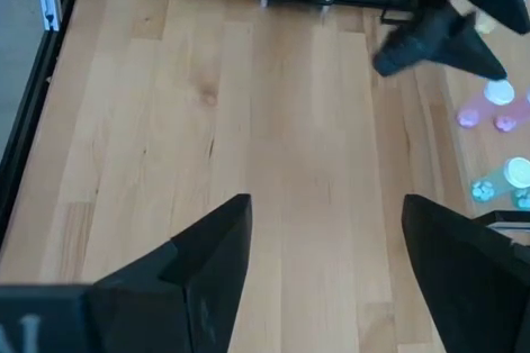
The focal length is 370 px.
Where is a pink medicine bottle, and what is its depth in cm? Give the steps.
Location: (479, 108)
Edges: (458, 122), (509, 84)
Apparent size = √((509 - 458)² + (122 - 84)²) = 64 px
Real size ≈ 6.5 cm
Distance = focal length · real size / apparent size = 370 · 6.5 / 64 = 37.6 cm
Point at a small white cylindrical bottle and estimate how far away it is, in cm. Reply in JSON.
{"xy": [514, 177], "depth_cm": 31.3}
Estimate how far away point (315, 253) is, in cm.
47.1
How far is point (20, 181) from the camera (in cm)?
46.3
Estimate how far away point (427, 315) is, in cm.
45.9
